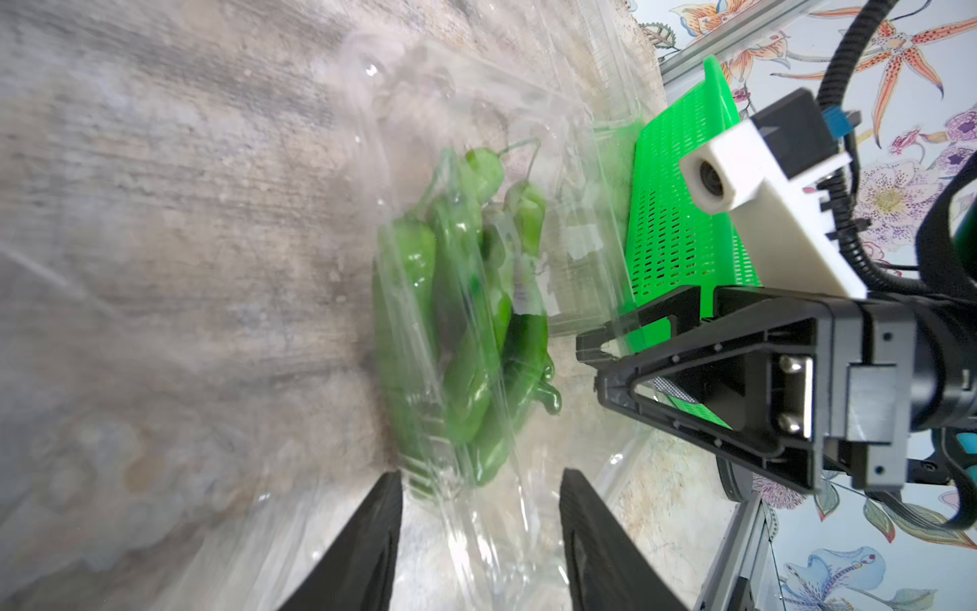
The bright green perforated basket at pixel [687, 249] lies ahead of the gripper tips, along the gripper axis, by 20 centimetres.
From the hand's current position, the bright green perforated basket at pixel [687, 249] is to the right.
